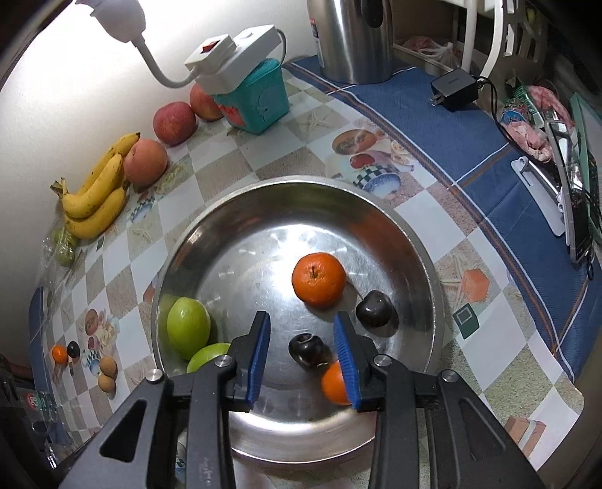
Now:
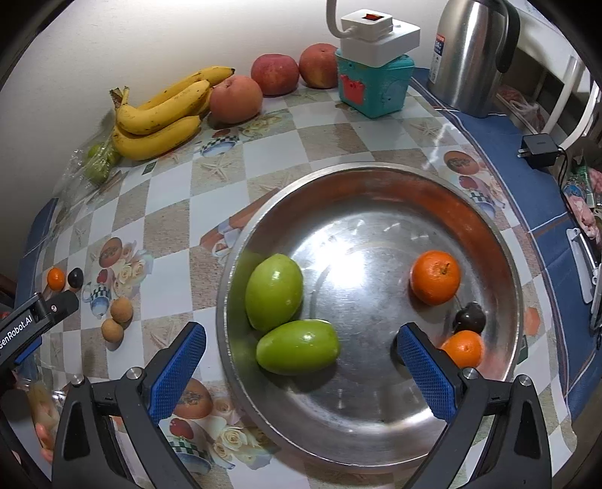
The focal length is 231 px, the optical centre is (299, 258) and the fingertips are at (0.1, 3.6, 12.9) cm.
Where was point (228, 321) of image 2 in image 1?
[162, 358]
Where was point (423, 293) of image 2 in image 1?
[306, 299]
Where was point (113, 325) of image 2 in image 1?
[104, 379]
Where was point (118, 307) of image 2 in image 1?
[103, 363]
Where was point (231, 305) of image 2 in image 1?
[163, 345]
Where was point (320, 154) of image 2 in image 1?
[212, 191]
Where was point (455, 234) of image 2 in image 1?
[345, 225]
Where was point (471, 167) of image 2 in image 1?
[366, 141]
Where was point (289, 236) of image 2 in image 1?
[199, 274]
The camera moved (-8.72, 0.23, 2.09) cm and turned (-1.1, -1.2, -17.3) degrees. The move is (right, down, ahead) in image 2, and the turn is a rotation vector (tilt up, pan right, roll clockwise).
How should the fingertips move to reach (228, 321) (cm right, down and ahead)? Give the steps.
Same point in image 1: (162, 358)
Lens distortion: too large to triangulate
Depth by eye: about 14.3 cm
Right of the camera: about -4.7 cm
Down from the camera: about 4.1 cm
Offset = (right, down, depth) - fingertips = (-4.7, 4.1, 14.3) - (0.1, 3.6, 12.9) = (-4.8, 0.5, 1.4) cm
Would closing now pinch that exact spot? maybe
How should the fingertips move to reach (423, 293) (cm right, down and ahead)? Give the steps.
Same point in image 1: (306, 299)
Lens distortion: too large to triangulate
Depth by eye: about 14.2 cm
Right of the camera: about 8.5 cm
Down from the camera: about 2.4 cm
Offset = (right, down, depth) - fingertips = (8.5, 2.4, 14.2) - (0.1, 3.6, 12.9) = (8.4, -1.2, 1.3) cm
Would closing now pinch that exact spot? no
